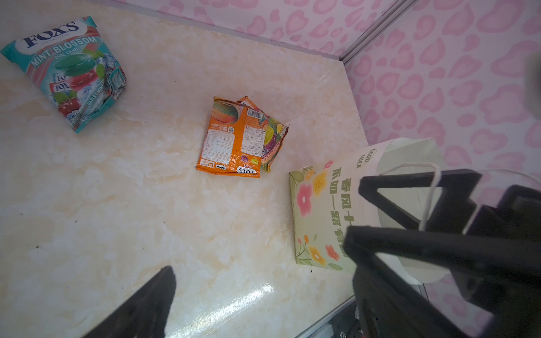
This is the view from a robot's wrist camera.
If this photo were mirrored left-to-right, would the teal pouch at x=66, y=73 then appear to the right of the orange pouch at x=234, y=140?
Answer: yes
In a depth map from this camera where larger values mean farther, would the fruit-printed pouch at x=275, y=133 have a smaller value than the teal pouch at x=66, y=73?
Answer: no
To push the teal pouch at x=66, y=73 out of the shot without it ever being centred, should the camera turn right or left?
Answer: right
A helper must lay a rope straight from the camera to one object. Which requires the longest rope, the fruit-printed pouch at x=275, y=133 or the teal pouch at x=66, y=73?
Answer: the fruit-printed pouch
